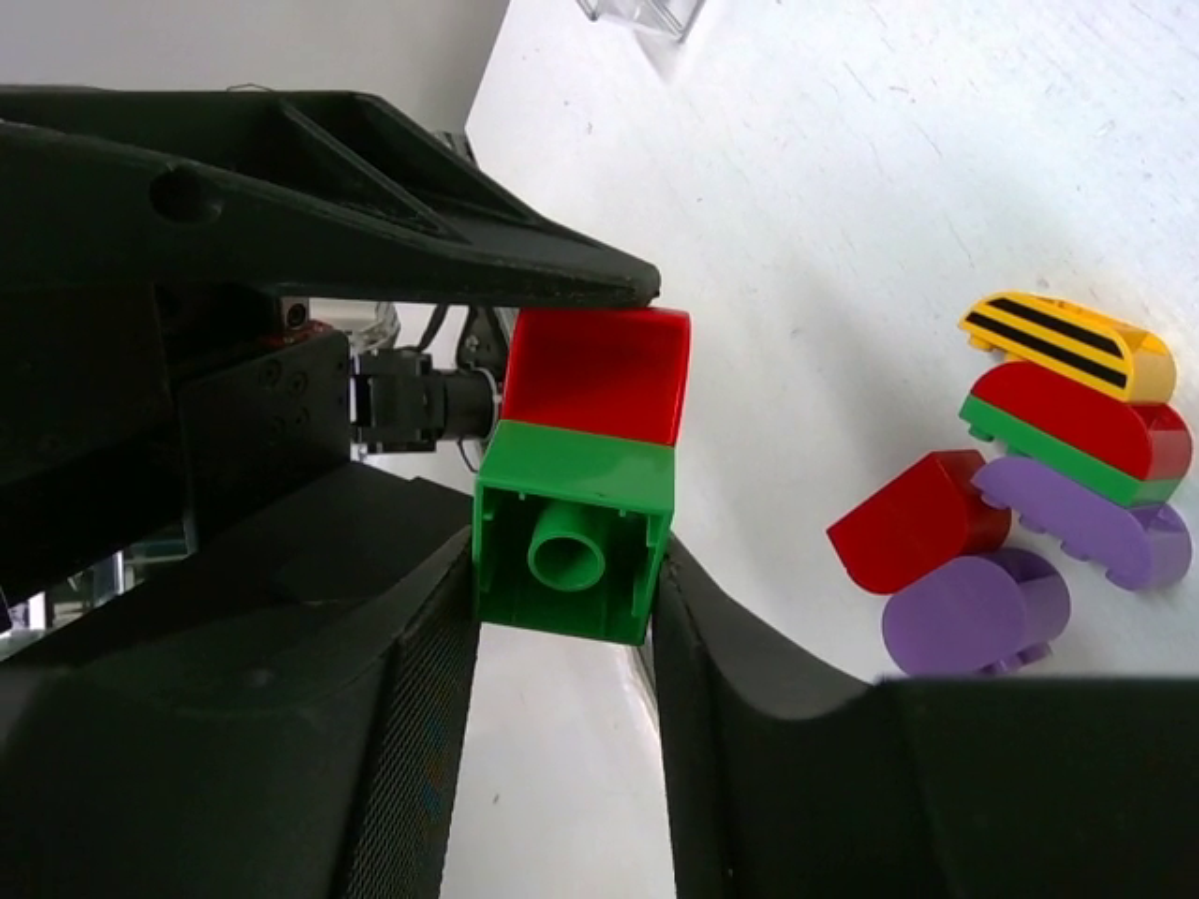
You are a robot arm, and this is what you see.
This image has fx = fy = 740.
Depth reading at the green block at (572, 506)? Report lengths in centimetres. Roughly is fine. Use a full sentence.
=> The distance from the camera to the green block at (572, 506) comes out to 12 centimetres.
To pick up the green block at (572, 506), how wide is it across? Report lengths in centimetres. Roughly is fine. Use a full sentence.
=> The estimated width of the green block at (572, 506) is 3 centimetres.
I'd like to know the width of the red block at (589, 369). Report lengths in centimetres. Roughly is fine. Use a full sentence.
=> The red block at (589, 369) is roughly 3 centimetres across.
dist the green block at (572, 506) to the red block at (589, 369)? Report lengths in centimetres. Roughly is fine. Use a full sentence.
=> From the green block at (572, 506) to the red block at (589, 369) it is 3 centimetres.
